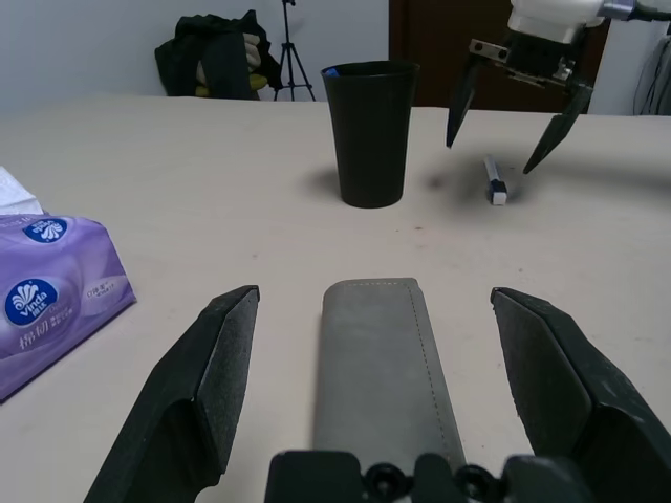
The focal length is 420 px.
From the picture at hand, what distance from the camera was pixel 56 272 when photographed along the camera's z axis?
22.7cm

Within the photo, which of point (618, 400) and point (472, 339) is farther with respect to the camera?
point (472, 339)

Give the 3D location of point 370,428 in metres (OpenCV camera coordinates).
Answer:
(0.013, 0.068, 0.161)

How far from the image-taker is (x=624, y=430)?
0.068 metres

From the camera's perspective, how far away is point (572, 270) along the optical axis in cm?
28.0

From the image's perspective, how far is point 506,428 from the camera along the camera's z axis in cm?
18.4

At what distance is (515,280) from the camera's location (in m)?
0.277

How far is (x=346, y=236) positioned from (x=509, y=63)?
0.599ft

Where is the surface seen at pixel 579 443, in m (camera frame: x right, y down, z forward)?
(0.045, 0.035, 0.075)

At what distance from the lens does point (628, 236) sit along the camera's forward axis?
314mm

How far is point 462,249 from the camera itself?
31.3cm

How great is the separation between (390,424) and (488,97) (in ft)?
7.060

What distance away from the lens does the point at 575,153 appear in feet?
1.536

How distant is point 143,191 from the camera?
455 mm

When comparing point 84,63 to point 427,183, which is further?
point 84,63

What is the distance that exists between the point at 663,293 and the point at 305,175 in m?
0.338

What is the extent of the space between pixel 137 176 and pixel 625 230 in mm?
509

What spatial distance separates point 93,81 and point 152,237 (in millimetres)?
1447

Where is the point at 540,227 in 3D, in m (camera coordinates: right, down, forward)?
(0.166, -0.022, 0.334)

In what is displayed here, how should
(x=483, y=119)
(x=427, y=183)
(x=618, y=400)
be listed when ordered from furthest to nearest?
(x=483, y=119) > (x=427, y=183) > (x=618, y=400)

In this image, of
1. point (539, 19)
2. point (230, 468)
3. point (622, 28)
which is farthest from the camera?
point (622, 28)

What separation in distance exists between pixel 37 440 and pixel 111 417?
0.033 metres

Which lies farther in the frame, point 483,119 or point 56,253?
point 483,119
